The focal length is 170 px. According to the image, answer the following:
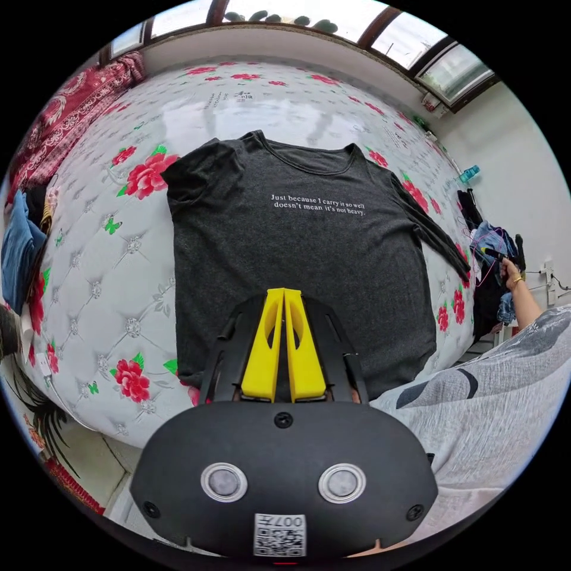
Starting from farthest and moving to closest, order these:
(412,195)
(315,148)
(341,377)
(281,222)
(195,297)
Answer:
1. (412,195)
2. (315,148)
3. (281,222)
4. (195,297)
5. (341,377)

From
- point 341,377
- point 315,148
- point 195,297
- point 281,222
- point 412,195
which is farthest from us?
point 412,195

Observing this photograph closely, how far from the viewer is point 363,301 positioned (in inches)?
12.93

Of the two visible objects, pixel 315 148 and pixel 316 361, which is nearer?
pixel 316 361

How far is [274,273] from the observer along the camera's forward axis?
29.3cm

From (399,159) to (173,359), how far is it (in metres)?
1.025

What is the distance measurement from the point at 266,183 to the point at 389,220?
0.332 meters

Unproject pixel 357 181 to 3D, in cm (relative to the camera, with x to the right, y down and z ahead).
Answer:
(19.0, -29.9, 38.2)

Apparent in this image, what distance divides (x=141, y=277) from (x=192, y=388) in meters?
0.223

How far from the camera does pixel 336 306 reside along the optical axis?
312 millimetres

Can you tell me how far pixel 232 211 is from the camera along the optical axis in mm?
288

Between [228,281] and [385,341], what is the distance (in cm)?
35.2

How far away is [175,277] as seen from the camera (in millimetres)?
247

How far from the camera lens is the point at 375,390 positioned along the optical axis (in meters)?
0.299

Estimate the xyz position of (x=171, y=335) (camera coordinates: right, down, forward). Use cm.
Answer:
(-20.4, 8.1, 24.4)

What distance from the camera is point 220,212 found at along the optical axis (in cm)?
27.8

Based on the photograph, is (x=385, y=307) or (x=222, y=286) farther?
(x=385, y=307)

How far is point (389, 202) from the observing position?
0.397 metres

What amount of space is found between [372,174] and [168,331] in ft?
2.145

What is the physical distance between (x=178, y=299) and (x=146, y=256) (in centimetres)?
11.8

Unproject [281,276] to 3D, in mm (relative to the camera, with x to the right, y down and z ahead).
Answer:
(-12, -24, 295)

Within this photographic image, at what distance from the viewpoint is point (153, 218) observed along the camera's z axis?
25.8 cm
